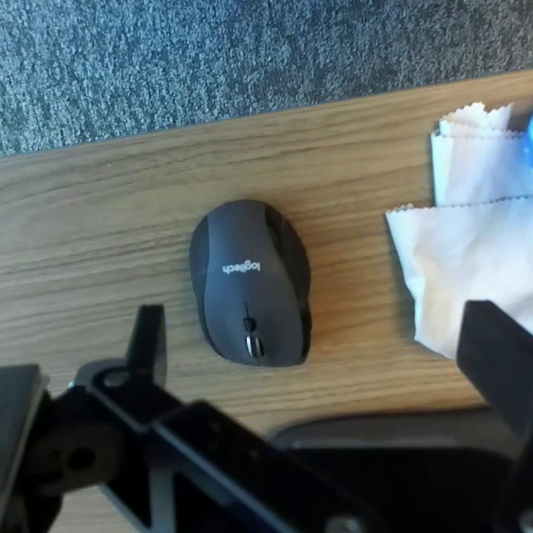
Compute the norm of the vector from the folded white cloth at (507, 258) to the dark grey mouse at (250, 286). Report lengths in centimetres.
14.0 cm
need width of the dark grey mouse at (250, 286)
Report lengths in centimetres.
6.5 cm
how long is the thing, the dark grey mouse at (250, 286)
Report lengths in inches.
3.7 in
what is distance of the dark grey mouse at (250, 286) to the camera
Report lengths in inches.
11.3 in
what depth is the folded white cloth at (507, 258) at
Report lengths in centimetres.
29.4 cm
